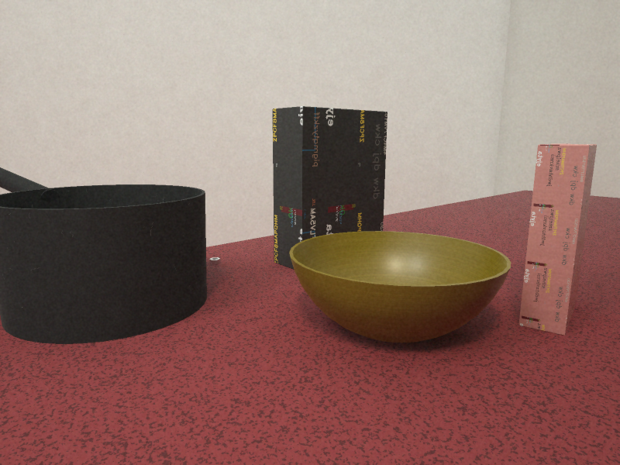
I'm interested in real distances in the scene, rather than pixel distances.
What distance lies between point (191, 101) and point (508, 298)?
2.628m

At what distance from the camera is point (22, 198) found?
1.544 ft

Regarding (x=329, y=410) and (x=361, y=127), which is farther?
(x=361, y=127)

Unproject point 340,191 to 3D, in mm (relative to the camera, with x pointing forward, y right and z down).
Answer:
(602, 41, -56)

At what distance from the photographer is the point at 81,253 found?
0.362 meters

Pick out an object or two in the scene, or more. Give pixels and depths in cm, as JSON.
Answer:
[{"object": "bowl", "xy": [398, 266], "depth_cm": 49.3}, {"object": "box", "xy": [326, 173], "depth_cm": 58.1}, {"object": "pot", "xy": [98, 260], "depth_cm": 36.7}]

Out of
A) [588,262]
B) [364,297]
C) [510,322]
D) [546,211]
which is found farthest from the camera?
[588,262]

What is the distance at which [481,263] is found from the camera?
0.433 m

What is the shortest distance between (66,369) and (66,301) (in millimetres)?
59

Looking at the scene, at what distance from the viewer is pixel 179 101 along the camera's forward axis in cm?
274.7

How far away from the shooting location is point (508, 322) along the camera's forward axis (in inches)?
16.85

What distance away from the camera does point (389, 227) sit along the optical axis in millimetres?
886

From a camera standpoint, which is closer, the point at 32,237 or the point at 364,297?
the point at 364,297

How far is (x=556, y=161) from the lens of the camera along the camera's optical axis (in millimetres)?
379

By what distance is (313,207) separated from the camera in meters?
0.576

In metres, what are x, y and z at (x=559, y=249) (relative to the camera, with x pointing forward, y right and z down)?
(0.389, 0.216, 0.014)

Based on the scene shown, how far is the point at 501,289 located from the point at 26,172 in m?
2.694

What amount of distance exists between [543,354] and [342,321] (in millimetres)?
165
